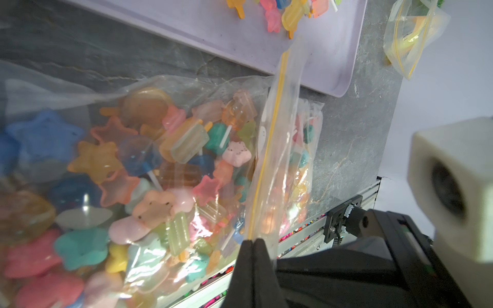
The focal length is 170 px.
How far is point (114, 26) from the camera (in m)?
0.093
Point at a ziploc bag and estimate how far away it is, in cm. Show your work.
Pixel: (418, 21)
Edge pixels: (389, 16), (428, 44)
Span in the image = √((428 - 389)² + (44 - 16)²) = 48 px
True span ≈ 8.7 cm
Depth = focal length × true span / span in the image = 170 × 8.7 / 48 = 30.8 cm
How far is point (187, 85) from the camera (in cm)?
12.0
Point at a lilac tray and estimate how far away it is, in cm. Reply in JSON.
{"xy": [201, 23], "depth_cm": 11.8}
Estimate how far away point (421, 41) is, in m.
0.294
